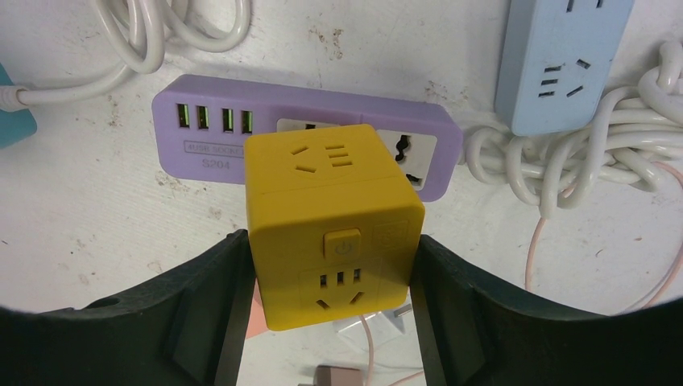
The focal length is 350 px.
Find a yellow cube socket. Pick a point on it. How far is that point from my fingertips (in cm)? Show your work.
Where the fingertips would meet: pixel (331, 235), depth ~ 14.9 cm
Yellow cube socket: pixel (335, 208), depth ~ 11.1 cm
Ahead = object depth - fingertip depth = 11.1 - 14.9 = -3.8 cm
Right of the fingertips ~ 0.2 cm
Down from the fingertips ~ -1.3 cm
Total distance = sqrt(ahead**2 + right**2 + down**2) = sqrt((-3.8)**2 + 0.2**2 + (-1.3)**2) = 4.0 cm
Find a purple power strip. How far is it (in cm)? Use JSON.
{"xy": [200, 148], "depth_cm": 18.1}
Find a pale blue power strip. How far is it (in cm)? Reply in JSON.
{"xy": [18, 122], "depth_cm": 19.2}
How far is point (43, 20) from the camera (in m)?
0.17
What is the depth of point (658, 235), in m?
0.26
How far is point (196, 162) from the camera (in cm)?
18.5
